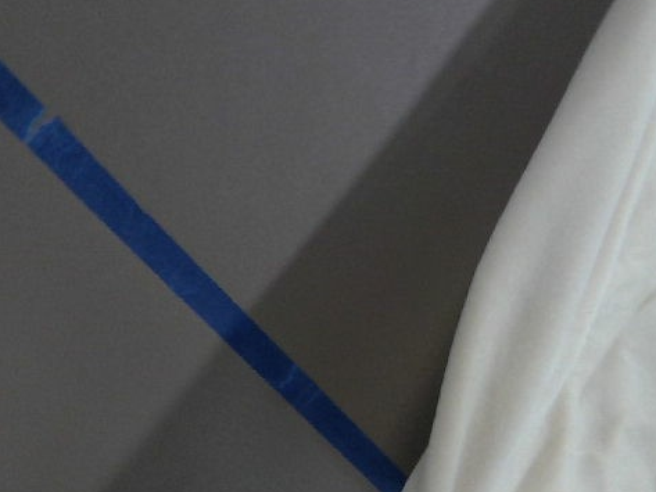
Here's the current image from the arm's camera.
distance from camera to the point at (160,426) in inches?
Answer: roughly 7.4in
distance from camera to the point at (75,232) in inches?
Answer: roughly 6.9in
How far is the point at (129,200) from where the picture was taken in inches?
Answer: roughly 7.0in
The point at (384,262) is less than 20in from camera, true?
Answer: yes
Where along the depth axis is the point at (122,38), counting from the camera in inches?
Answer: roughly 6.8in
I'd like the distance from the camera to the point at (433,196). Report lengths in inches.
Answer: roughly 8.1in
Is the gap between the camera and the point at (110,415) smaller than 12in?
Answer: yes
